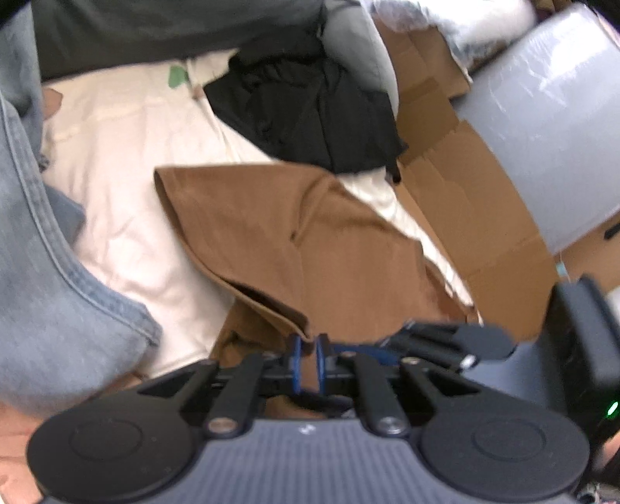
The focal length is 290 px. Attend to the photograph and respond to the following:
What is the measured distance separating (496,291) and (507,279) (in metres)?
0.037

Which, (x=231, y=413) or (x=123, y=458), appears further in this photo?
(x=231, y=413)

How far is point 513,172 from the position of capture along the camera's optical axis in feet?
1.627

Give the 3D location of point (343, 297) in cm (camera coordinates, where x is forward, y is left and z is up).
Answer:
(26.7, -3.3, -2.9)

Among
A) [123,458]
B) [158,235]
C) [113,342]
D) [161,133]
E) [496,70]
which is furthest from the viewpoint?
[496,70]

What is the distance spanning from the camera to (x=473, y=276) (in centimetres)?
55.6

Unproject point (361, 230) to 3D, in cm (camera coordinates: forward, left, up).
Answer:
(34.4, -6.5, 4.4)

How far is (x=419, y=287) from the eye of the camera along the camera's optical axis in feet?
1.212

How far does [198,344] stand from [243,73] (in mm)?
327

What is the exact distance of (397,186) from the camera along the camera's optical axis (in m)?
0.591

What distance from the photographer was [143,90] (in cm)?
23.9

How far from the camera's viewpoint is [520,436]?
4.4 centimetres

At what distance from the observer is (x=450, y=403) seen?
0.207 feet

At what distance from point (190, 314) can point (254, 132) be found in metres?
0.221

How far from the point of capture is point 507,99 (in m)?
0.432

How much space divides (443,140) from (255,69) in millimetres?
428

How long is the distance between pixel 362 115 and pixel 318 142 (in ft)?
0.285

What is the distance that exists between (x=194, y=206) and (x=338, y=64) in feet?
1.070

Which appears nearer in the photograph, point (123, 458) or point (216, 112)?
point (123, 458)

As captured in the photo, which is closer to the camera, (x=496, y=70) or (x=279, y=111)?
(x=279, y=111)

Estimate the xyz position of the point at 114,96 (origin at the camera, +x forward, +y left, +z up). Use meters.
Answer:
(0.212, 0.206, 0.181)

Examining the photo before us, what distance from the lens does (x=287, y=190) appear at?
279 millimetres

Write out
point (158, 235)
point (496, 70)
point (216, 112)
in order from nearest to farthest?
point (158, 235), point (216, 112), point (496, 70)
